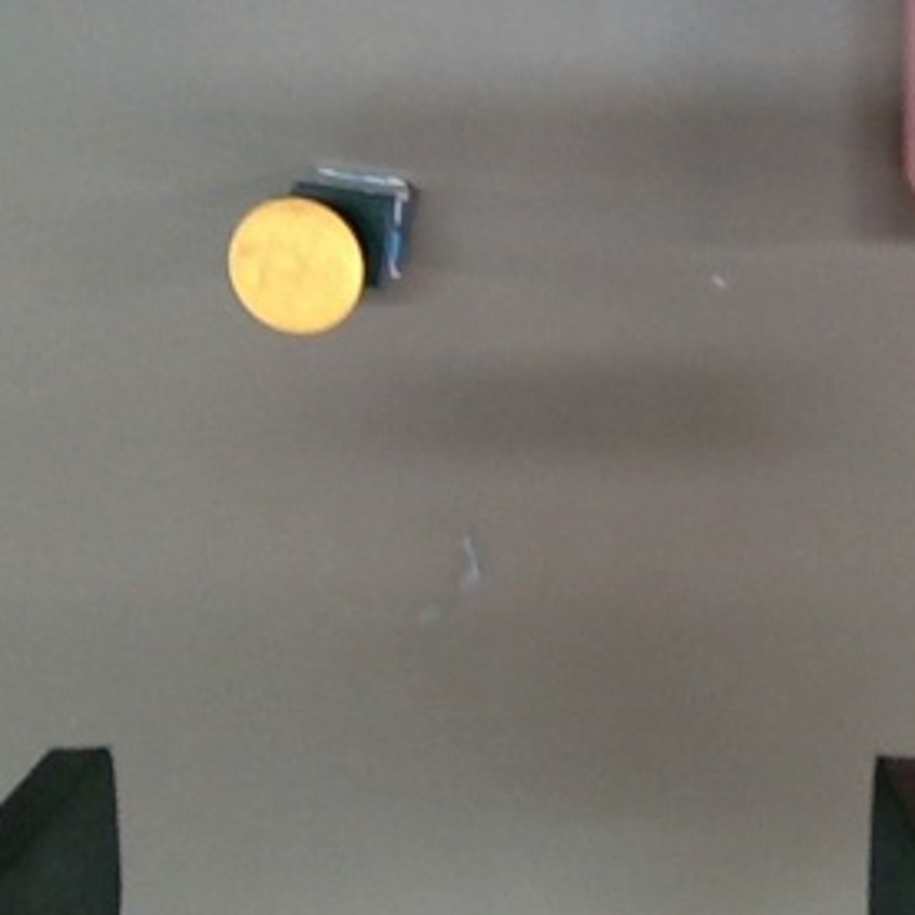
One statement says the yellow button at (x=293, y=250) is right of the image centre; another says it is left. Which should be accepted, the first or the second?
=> The second.
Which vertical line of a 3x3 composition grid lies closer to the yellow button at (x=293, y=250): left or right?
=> Left.
